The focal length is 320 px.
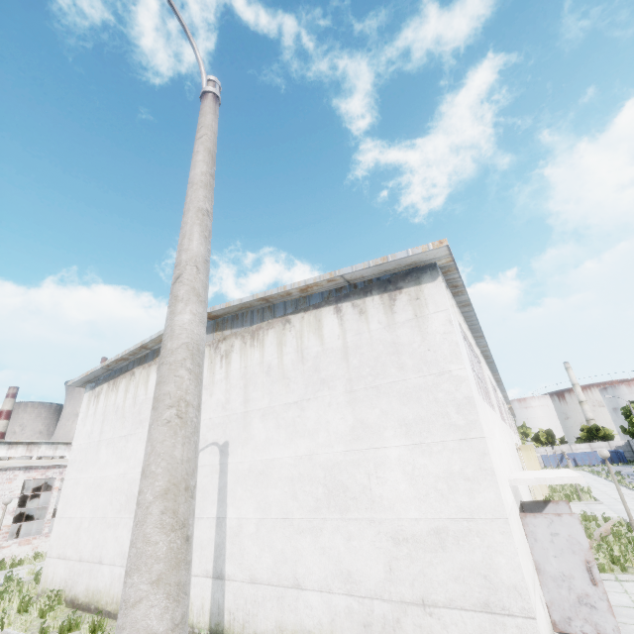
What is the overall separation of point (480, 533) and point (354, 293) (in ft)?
18.9

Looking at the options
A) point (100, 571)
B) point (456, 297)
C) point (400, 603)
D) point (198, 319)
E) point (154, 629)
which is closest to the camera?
point (154, 629)

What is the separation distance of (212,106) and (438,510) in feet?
25.6

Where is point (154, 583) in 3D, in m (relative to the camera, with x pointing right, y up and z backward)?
(-1.07, -1.75, -2.08)

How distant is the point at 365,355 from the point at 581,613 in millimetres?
6987

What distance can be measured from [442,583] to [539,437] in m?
79.4

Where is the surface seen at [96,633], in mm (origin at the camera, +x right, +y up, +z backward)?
(-5948, -8541, -8555)

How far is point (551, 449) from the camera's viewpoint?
208ft

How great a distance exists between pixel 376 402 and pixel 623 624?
7.26m

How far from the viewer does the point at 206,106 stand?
14.2ft

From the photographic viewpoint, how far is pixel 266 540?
25.3 feet

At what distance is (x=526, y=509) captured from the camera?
9414 millimetres

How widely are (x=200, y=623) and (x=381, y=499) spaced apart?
5.87 meters

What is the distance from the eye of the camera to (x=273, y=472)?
823 cm

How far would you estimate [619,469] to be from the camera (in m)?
45.8

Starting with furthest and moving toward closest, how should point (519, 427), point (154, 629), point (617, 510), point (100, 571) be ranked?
point (519, 427)
point (617, 510)
point (100, 571)
point (154, 629)

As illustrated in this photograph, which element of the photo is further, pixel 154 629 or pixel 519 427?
pixel 519 427

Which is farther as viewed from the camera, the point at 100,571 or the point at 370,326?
the point at 100,571

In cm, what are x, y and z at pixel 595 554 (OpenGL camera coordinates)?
(967, -823, -1099)

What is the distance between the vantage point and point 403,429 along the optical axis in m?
6.89

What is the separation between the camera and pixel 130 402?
1271 centimetres

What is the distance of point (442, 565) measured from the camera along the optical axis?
5770mm
